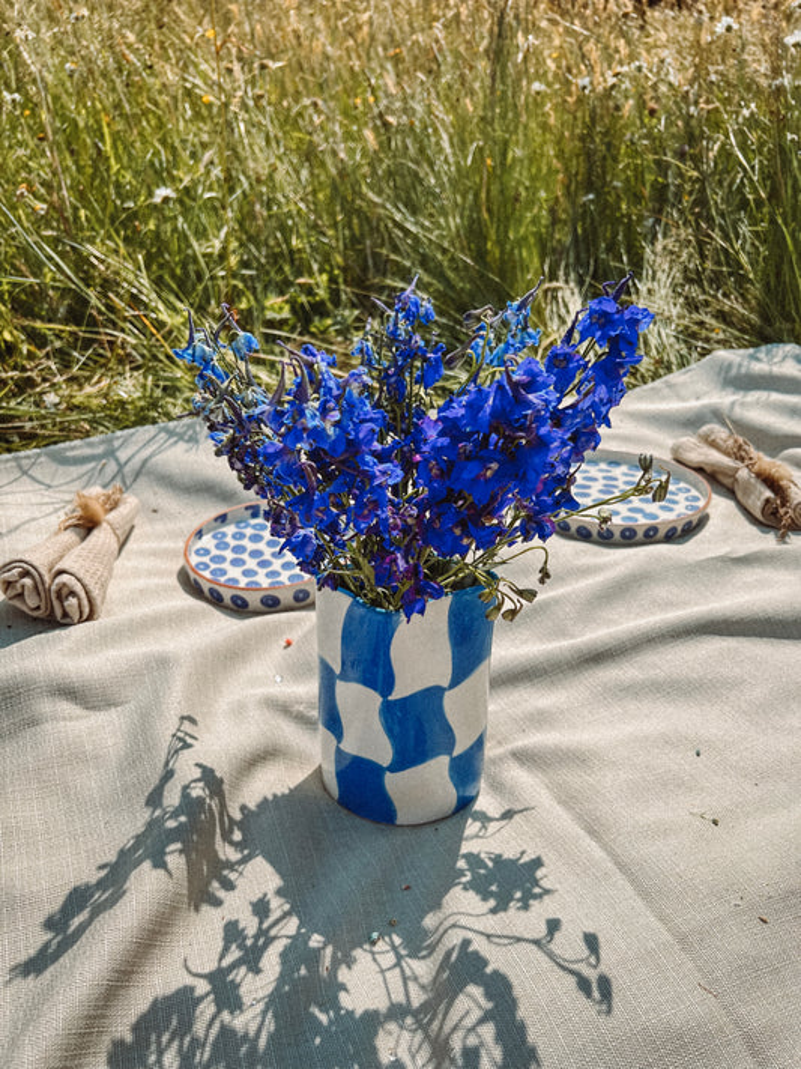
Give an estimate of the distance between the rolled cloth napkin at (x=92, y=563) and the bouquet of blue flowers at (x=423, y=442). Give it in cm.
62.9 centimeters.
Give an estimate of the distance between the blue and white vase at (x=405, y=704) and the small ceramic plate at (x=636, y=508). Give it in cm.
67.1 centimeters.
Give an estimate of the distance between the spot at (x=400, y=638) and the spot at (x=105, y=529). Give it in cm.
61.5 centimeters.
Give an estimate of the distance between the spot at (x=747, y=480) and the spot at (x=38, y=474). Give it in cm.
92.9 centimeters.
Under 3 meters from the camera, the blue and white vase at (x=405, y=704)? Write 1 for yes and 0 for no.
1
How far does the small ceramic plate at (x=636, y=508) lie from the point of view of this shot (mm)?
1904 millimeters.
